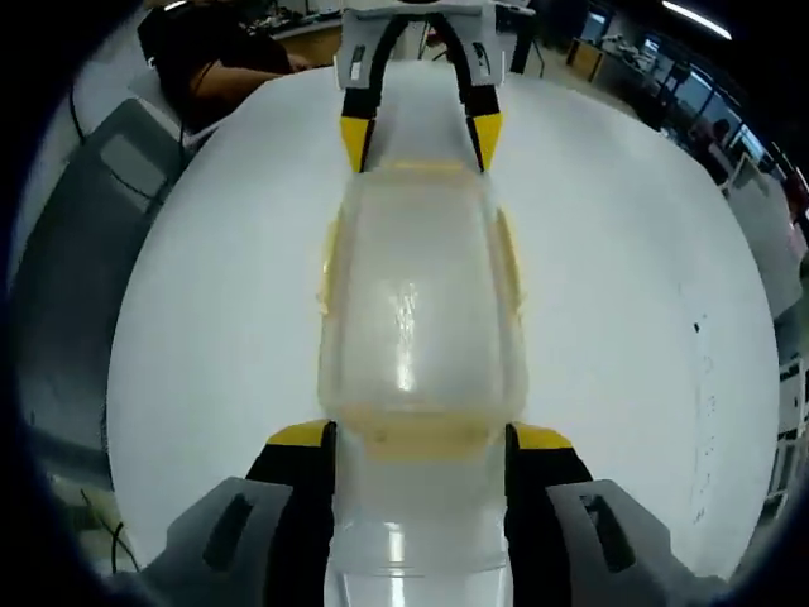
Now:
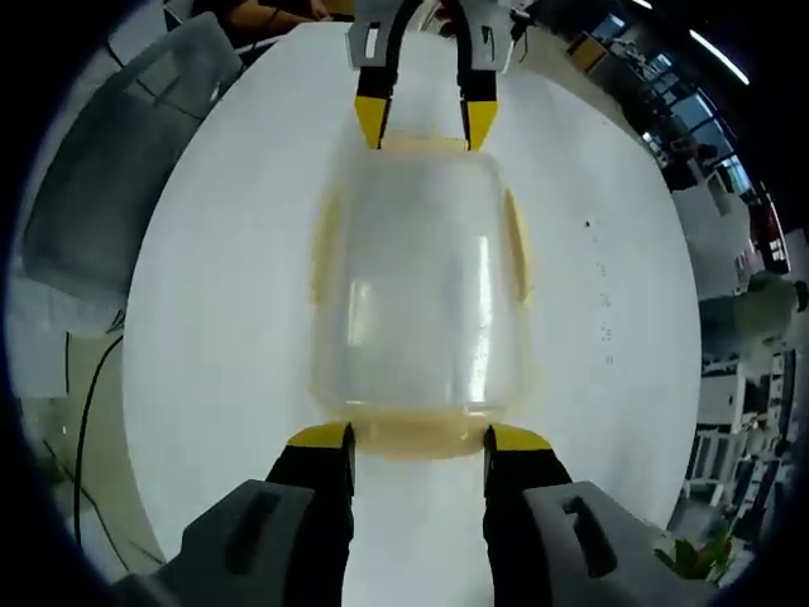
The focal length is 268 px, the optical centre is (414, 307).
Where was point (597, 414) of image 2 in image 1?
out of view
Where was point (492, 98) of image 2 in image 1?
moved
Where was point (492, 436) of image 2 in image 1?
on the gripper
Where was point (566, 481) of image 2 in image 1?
on the gripper
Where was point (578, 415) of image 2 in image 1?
out of view
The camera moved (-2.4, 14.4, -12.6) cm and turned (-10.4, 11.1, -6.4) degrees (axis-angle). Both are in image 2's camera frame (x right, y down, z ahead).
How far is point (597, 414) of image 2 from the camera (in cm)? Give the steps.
In image 1: out of view, so can't triangulate
Estimated depth ≈ 28.1 cm
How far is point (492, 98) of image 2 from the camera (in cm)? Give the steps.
In image 1: it moved, so can't triangulate
Estimated depth ≈ 12.9 cm
